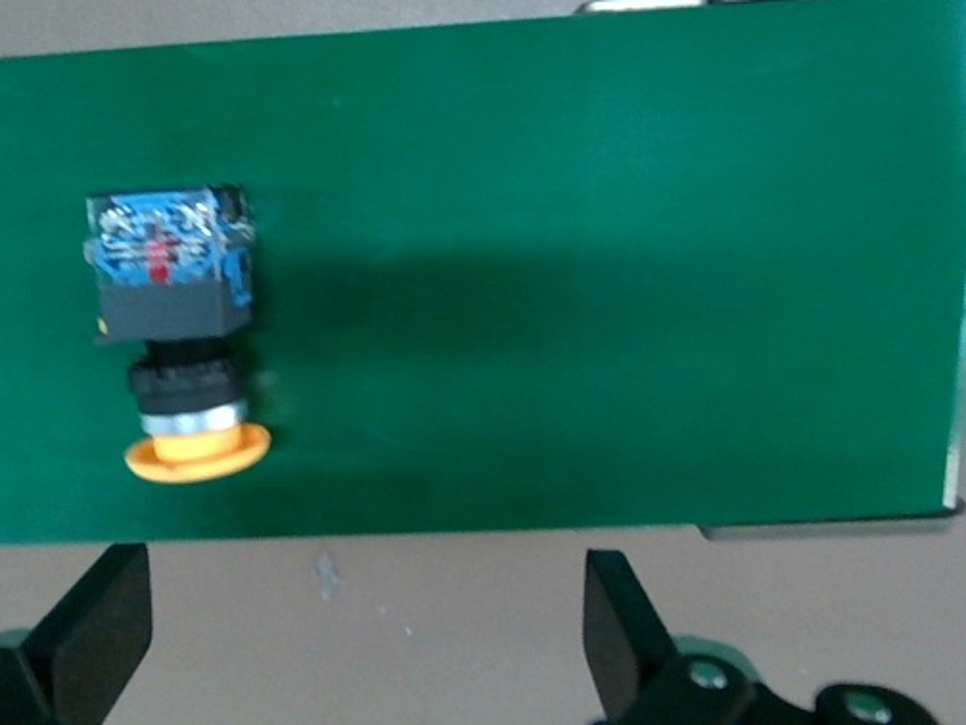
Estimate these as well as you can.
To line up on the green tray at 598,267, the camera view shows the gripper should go up.
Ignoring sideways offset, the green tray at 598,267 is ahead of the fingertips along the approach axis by 5 centimeters.
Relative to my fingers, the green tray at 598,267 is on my right.
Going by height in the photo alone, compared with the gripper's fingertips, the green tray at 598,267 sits higher.
